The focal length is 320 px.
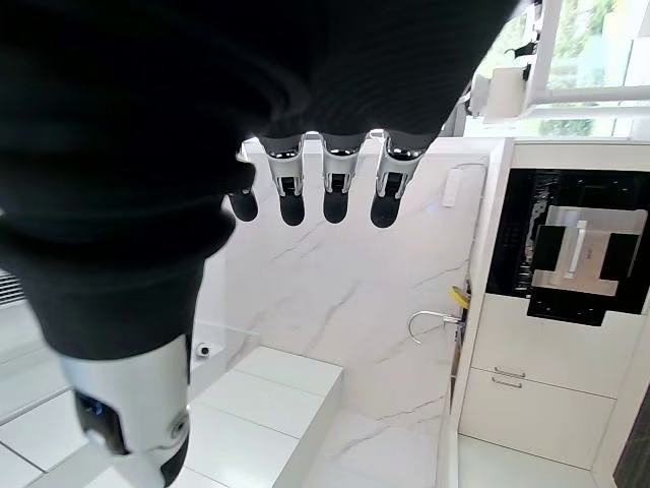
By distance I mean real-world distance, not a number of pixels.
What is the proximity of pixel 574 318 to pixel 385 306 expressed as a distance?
3.691 feet

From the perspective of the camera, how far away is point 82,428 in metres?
0.077

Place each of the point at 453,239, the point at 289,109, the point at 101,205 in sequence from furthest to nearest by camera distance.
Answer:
1. the point at 453,239
2. the point at 289,109
3. the point at 101,205

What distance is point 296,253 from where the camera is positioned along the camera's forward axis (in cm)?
232.5

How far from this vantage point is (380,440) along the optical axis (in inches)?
84.75

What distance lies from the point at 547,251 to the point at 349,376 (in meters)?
1.663

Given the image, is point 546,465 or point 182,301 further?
point 546,465

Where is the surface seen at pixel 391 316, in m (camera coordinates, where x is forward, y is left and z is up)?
(2.149, -0.565, -0.382)

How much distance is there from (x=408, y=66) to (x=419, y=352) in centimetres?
228.8

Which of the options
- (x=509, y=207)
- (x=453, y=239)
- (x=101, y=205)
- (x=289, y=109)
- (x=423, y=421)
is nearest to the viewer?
(x=101, y=205)

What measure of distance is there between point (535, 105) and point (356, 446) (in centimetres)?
209.2

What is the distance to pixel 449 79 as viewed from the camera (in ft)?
0.219

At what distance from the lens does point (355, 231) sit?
2.117m

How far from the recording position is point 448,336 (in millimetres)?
2030

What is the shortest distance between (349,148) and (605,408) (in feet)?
6.179

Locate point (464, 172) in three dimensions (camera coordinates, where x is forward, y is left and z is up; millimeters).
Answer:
(1787, -879, 491)

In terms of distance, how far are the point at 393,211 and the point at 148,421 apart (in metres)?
0.156

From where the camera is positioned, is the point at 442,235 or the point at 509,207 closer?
the point at 509,207

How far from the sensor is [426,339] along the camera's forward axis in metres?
2.092

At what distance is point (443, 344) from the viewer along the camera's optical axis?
2.055 metres

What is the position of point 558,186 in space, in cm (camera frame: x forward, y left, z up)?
(120.8, -95.1, 27.9)

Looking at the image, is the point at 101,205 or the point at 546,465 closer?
the point at 101,205

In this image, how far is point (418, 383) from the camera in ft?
7.161
